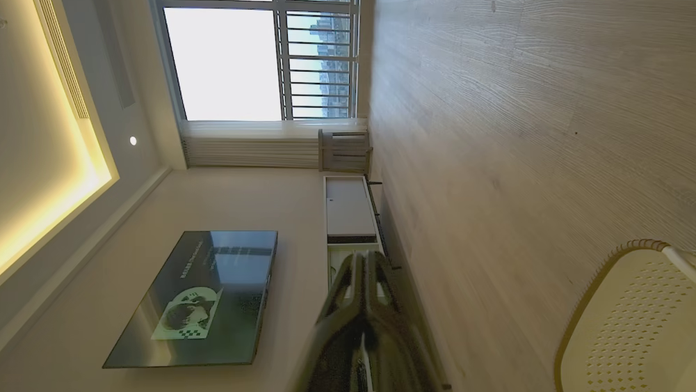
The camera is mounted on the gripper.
**Ranking the low white cabinet at pixel <345, 209> and the basket at pixel <649, 347> by distance from the camera, which comes out farther?
(A) the low white cabinet (B) the basket**
(A) the low white cabinet

**Could you estimate how far the wall television at pixel <196, 298> is from the camera?
(A) 104 cm (B) 216 cm**
(B) 216 cm

**Give me the range from the camera to the point at <336, 212>.
(A) 242 cm (B) 442 cm**
(A) 242 cm

**Let me know the depth of the point at <100, 138>.
(A) 652 cm (B) 335 cm (C) 172 cm**
(B) 335 cm

**how far is the point at <462, 17> from the wall television at pixel <196, 298> in real life
(A) 208 cm (B) 306 cm**
(A) 208 cm

**dist the low white cabinet at pixel <345, 209> to the point at <512, 71>?
(A) 248 cm (B) 112 cm (C) 75 cm (D) 167 cm**
(D) 167 cm

**How far off is the point at <59, 213> from whoever took this picture?
(A) 301 cm (B) 518 cm**
(A) 301 cm

**I'd like the distance from the camera to the point at <163, 257>.
(A) 1276 cm (B) 591 cm (C) 273 cm**
(C) 273 cm

